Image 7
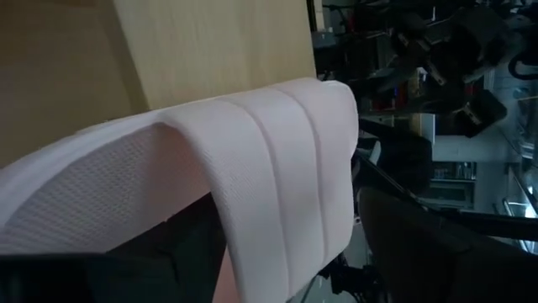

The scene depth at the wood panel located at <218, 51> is 0.15 meters.
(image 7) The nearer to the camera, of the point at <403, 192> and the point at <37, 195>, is the point at <37, 195>.
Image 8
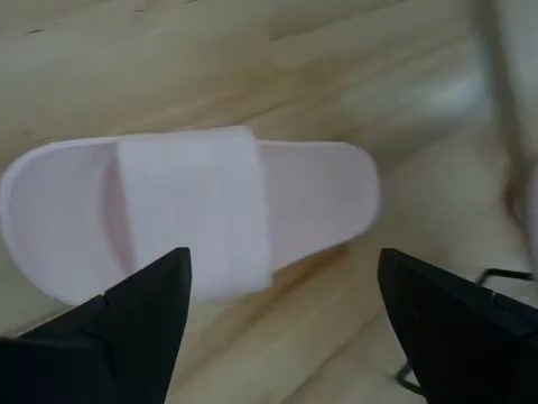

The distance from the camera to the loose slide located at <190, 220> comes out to 0.18 meters.
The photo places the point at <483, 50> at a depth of 0.18 meters.
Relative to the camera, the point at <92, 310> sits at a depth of 0.07 meters.
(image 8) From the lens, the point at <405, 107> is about 0.37 meters away.
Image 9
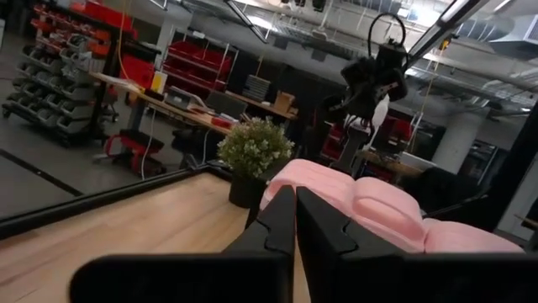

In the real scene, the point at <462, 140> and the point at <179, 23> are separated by 5.43 meters, point to point.
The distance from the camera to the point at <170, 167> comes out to 2.82 meters.
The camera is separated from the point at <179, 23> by 4.99 meters.
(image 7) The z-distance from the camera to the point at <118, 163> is 0.08 meters.
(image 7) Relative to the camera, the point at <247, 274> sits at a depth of 0.09 meters.
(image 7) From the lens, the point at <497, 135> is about 4.19 meters away.
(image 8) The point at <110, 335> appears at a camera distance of 0.06 meters.
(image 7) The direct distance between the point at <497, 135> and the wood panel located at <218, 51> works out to 5.39 meters.
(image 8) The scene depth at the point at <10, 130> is 0.18 meters.
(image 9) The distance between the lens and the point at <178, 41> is 4.87 meters.
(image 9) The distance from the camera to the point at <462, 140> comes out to 4.58 meters.
